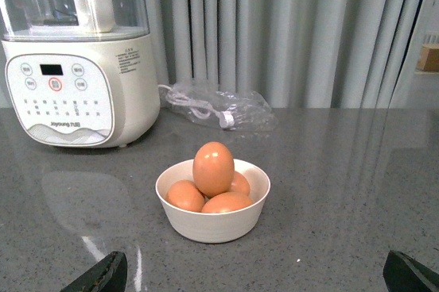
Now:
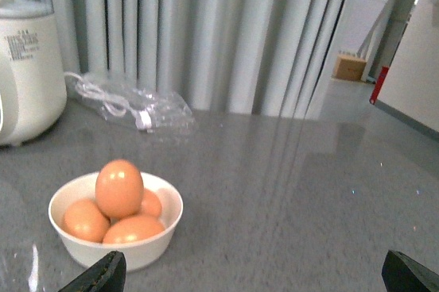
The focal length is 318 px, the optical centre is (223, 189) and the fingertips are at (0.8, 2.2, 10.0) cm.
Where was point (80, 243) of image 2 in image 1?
[183, 213]
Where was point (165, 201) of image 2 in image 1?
[252, 180]
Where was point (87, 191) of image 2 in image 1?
[185, 173]
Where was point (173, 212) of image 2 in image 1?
[261, 189]
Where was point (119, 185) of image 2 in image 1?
[213, 163]
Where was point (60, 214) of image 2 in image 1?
[165, 191]
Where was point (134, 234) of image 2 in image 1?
[227, 206]
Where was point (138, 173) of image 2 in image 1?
[230, 154]
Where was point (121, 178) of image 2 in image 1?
[215, 157]
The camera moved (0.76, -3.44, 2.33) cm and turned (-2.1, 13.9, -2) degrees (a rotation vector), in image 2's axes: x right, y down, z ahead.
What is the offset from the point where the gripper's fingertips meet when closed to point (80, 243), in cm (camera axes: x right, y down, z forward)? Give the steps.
Same point in image 1: (183, 213)
Lens distortion: small
With the camera's turn undone = (183, 213) rotated by (2.1, -13.9, 2) degrees = (100, 199)
Disparity in y = 199 - 243 = -44 px
Pixels from centre = 199 - 189 = 10 px
Depth = (focal length * move down - pixels from centre * move ahead) / disparity = (318 * (-3.44) - 10 * 2.33) / (-44) = (-1093.92 - 23.3) / (-44) = -1117.22 / (-44) = 25.4 cm
Right of the camera = (x - centre x) * depth / focal length = (80 - 223) * 25.4 / 318 = -11.4 cm
Down from the camera = (y - centre y) * depth / focal length = (243 - 189) * 25.4 / 318 = 4.3 cm
From the fingertips = (right, down, depth) - fingertips = (-11.4, 4.3, 25.4) - (0.8, 2.2, 10.0) = (-12.2, 2.1, 15.4) cm
Would closing now pinch that exact spot? no
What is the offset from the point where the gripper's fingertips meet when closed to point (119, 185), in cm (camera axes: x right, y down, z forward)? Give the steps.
Same point in image 1: (213, 163)
Lens distortion: small
With the camera's turn undone = (213, 163) rotated by (2.1, -13.9, 2) degrees = (135, 148)
Disparity in y = 148 - 185 = -37 px
Pixels from centre = 148 - 189 = -41 px
Depth = (focal length * move down - pixels from centre * move ahead) / disparity = (318 * (-3.44) - (-41) * 2.33) / (-37) = (-1093.92 - (-95.53)) / (-37) = -998.39 / (-37) = 27.0 cm
Right of the camera = (x - centre x) * depth / focal length = (119 - 223) * 27.0 / 318 = -8.8 cm
Down from the camera = (y - centre y) * depth / focal length = (185 - 189) * 27.0 / 318 = -0.3 cm
From the fingertips = (right, down, depth) - fingertips = (-8.8, -0.3, 27.0) - (0.8, 2.2, 10.0) = (-9.6, -2.5, 17.0) cm
Would closing now pinch that exact spot? no
